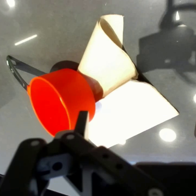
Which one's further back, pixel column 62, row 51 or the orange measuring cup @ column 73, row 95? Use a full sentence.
Comparing the orange measuring cup @ column 73, row 95 and pixel column 62, row 51, the more distant object is pixel column 62, row 51.
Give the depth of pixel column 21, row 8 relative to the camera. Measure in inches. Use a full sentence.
The distance from the camera to pixel column 21, row 8 is 10.2 inches.
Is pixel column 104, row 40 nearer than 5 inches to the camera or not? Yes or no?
No.
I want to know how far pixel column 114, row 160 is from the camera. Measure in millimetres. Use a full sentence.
Pixel column 114, row 160 lies at roughly 89 millimetres from the camera.
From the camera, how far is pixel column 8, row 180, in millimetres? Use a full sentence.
Seen from the camera, pixel column 8, row 180 lies at a depth of 84 millimetres.
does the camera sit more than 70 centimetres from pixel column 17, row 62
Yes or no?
No.
